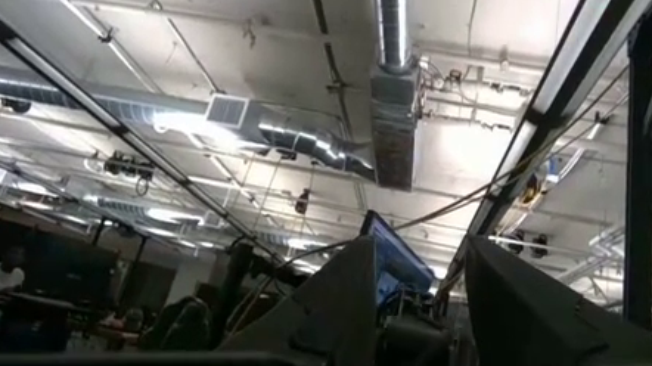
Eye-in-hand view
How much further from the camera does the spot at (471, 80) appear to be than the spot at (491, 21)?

0.46 m

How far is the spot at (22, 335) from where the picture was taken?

4.30 m

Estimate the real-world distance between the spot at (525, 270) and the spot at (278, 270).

1.41 m

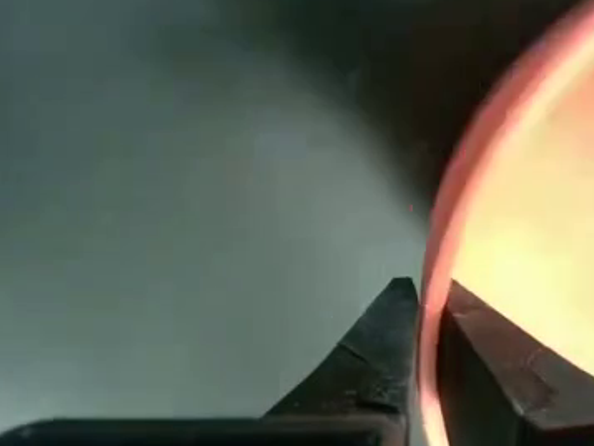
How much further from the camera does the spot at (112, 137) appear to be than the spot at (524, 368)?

0.10 m

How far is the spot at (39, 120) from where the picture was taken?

0.17 m

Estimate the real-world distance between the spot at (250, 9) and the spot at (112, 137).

0.05 m

